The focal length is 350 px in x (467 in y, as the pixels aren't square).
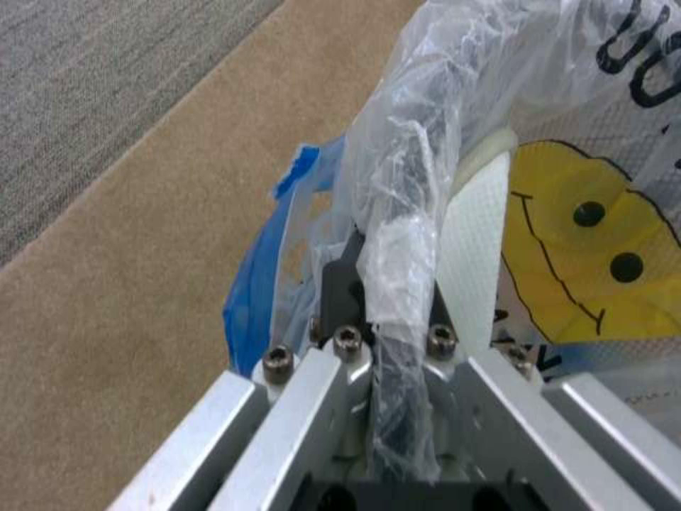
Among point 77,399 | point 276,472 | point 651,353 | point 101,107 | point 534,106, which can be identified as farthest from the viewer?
point 101,107

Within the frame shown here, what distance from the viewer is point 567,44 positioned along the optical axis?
0.14 m

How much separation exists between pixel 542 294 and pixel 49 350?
1.540ft

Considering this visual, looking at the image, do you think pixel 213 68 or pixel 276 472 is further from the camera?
pixel 213 68

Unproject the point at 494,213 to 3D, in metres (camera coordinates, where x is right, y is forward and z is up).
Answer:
(0.068, 0.155, 0.015)

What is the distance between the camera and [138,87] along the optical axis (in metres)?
0.52

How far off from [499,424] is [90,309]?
45.0 centimetres

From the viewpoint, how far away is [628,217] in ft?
0.59

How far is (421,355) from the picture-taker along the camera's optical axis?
0.320ft

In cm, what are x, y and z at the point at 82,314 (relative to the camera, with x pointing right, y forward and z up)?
(-29.5, 38.4, -4.7)

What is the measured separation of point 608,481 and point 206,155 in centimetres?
52.9

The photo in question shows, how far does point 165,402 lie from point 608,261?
40.8cm

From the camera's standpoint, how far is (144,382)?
377 mm

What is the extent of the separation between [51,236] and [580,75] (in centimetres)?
52.0

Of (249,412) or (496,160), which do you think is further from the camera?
(496,160)

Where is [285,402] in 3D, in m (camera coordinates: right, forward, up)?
(-0.013, 0.079, -0.025)

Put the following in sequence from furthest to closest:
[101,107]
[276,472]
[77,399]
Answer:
[101,107]
[77,399]
[276,472]

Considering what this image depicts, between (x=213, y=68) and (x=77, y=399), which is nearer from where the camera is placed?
(x=77, y=399)

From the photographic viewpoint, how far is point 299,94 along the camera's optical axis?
605mm

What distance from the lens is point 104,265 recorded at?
41.0 cm

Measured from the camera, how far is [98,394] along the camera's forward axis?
36.1 cm

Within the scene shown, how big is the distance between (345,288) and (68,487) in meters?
0.37

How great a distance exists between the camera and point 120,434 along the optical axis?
35.3 centimetres
